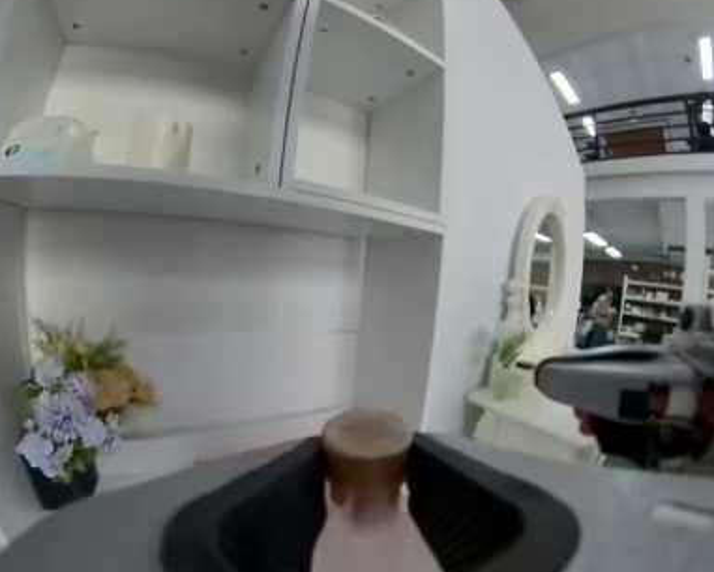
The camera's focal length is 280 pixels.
Tell me how far into the scene the point at (405, 102) sits, measured from the camera. Give it in centimeters.
=> Roughly 53.3 cm from the viewpoint.
Which one is less deep in the scene, the point at (403, 188) or the point at (445, 454)?
=> The point at (445, 454) is the nearer one.
What's the 3D distance the point at (506, 387) to the point at (405, 102) in centimeters?
=> It's about 94.1 cm.
What's the camera's distance to the point at (308, 229) in centimeters?
=> 57.4 cm or so.
Find the depth of the point at (373, 152). Give it in centimeters.
=> The point at (373, 152) sits about 62.4 cm away.
Under 210 cm from the camera, the point at (506, 387)?
=> yes
What distance separates the point at (120, 111) from the camera in centimeters?
=> I'd say 36.1 cm.
